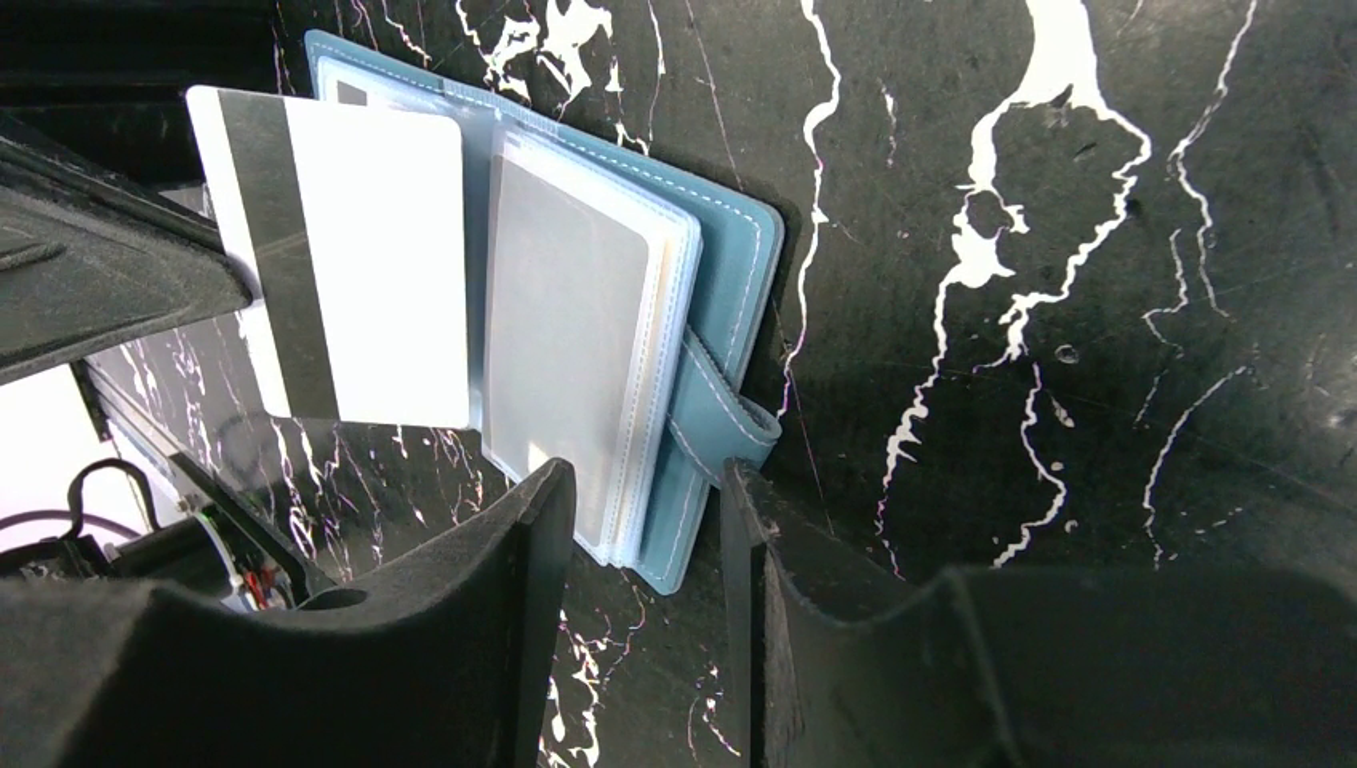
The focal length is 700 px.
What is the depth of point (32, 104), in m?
0.201
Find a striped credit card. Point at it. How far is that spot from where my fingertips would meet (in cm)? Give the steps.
Where the fingertips would meet: pixel (643, 473), depth: about 14.9 cm
Striped credit card: pixel (332, 175), depth: about 15.1 cm
Ahead = object depth - fingertip depth = 15.1 - 14.9 = 0.2 cm
Right of the fingertips: about -6.8 cm
Down from the fingertips: about -6.5 cm
Distance = sqrt(ahead^2 + right^2 + down^2) = sqrt(0.2^2 + (-6.8)^2 + (-6.5)^2) = 9.4 cm
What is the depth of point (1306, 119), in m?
0.083
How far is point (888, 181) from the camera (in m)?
0.117
